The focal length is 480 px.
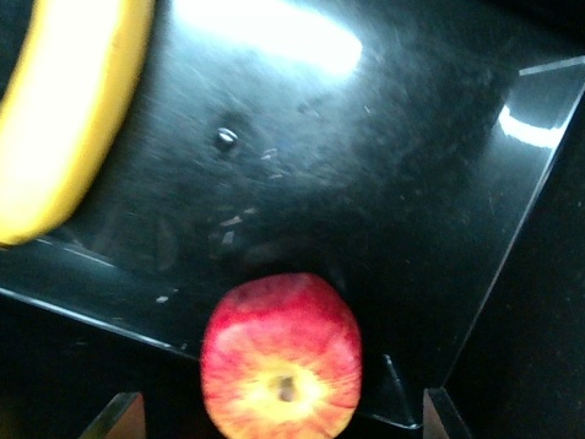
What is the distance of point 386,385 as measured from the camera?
25.0cm

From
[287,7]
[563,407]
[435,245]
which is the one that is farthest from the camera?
[435,245]

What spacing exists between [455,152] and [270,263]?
0.105 m

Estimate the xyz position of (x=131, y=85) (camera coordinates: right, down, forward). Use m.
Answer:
(-0.067, -0.057, 0.204)

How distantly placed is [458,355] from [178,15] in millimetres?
216

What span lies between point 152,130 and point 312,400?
139mm

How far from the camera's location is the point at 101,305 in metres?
0.243

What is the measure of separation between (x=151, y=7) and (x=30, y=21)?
0.178 feet

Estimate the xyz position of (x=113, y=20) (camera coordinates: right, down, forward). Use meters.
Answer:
(-0.067, -0.074, 0.180)

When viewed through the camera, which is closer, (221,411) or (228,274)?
(221,411)

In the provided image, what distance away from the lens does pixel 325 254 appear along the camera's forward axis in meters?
0.237

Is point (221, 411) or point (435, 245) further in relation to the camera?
point (435, 245)

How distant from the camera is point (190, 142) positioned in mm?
225

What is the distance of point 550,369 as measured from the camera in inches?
7.14

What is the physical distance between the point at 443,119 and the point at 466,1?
0.174ft

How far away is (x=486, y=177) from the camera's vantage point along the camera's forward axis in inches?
8.95

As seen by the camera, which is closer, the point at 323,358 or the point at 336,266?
the point at 323,358

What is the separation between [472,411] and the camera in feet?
0.727

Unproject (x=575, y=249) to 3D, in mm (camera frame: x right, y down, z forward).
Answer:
(117, 12, 190)

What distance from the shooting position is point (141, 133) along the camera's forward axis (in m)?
0.224

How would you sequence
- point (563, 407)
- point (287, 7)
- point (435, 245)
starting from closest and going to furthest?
point (563, 407) → point (287, 7) → point (435, 245)

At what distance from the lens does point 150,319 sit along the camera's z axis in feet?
0.803

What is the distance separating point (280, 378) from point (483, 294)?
0.398ft
